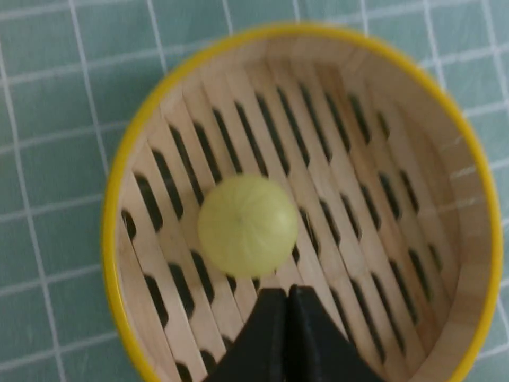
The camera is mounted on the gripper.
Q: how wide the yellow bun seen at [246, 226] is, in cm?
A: Roughly 5.5 cm.
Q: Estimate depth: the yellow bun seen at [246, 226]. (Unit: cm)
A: Roughly 25.0 cm.
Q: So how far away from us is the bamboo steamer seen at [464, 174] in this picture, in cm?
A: Roughly 28.9 cm.
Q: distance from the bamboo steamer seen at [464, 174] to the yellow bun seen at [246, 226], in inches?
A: Roughly 5.4 in.
